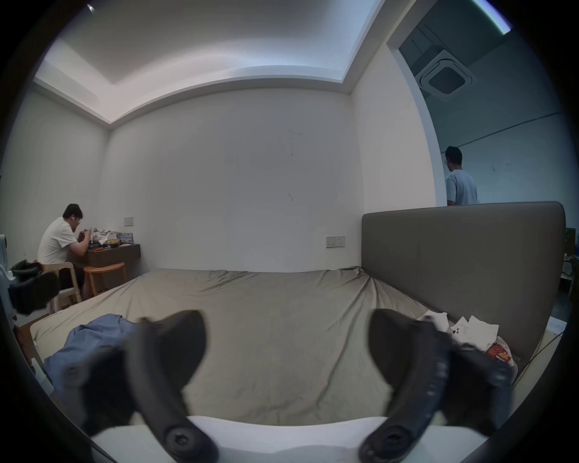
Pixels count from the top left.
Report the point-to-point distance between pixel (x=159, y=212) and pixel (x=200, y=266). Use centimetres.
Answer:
68 centimetres.
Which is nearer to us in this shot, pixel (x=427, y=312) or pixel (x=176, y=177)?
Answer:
Pixel (x=427, y=312).
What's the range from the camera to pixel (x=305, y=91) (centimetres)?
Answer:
139 centimetres.
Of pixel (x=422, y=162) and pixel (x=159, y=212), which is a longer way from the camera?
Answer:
Pixel (x=159, y=212).
